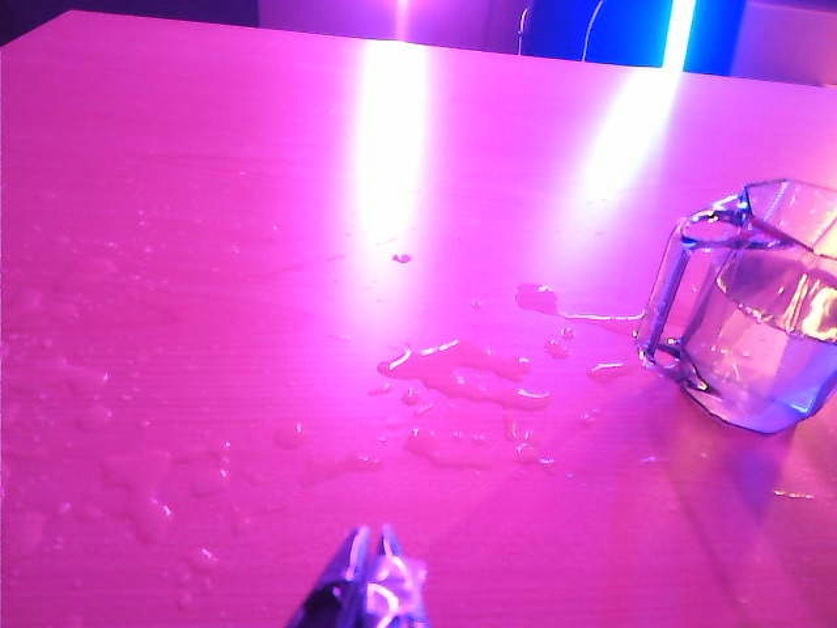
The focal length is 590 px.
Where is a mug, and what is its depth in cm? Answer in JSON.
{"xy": [759, 322], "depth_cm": 25.9}
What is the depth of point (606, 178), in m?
0.53
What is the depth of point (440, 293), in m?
0.36
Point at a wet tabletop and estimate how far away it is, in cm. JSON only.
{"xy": [196, 195], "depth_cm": 42.9}
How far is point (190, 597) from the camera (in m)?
0.20
